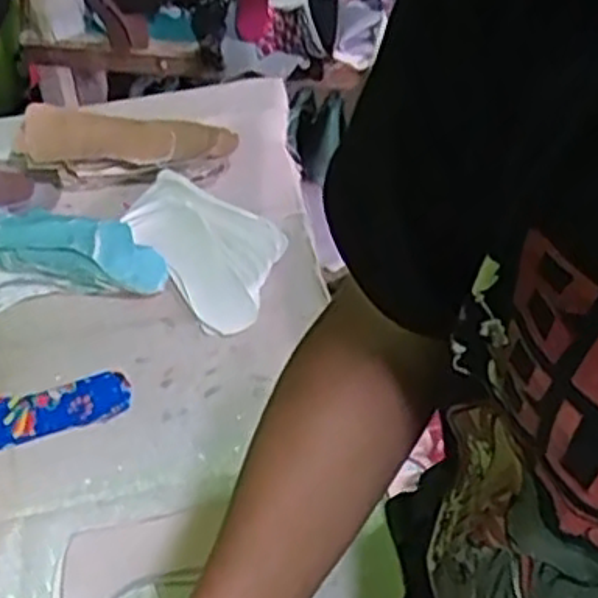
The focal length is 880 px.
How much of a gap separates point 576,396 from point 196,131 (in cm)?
73.7

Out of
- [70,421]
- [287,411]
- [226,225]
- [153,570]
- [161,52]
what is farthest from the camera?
[161,52]

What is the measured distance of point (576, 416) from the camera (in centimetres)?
28.5

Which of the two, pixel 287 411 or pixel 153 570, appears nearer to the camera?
pixel 287 411

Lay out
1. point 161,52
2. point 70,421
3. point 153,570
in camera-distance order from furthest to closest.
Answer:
point 161,52 → point 70,421 → point 153,570

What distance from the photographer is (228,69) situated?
126.2 cm

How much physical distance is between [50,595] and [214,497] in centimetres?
16.1

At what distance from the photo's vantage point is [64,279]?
88.2 centimetres

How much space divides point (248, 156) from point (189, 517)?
1.371 feet

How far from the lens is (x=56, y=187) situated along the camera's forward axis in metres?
0.963

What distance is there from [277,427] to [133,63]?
0.932 meters

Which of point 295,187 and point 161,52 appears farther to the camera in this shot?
point 161,52

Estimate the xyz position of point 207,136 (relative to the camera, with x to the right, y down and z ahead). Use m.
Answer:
(-0.099, -0.175, 0.965)

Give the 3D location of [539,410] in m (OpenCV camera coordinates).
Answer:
(0.082, 0.038, 0.304)

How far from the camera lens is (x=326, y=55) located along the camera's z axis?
1229 mm

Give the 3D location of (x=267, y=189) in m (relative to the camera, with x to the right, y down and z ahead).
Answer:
(-0.035, -0.119, 0.969)

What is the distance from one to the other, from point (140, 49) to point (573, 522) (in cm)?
109.8

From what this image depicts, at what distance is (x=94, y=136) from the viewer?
95.8cm

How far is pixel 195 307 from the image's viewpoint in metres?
0.879

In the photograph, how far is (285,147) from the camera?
1007 millimetres

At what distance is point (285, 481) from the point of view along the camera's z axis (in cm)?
48.1

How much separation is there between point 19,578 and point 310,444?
0.373 meters

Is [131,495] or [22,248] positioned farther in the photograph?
[22,248]
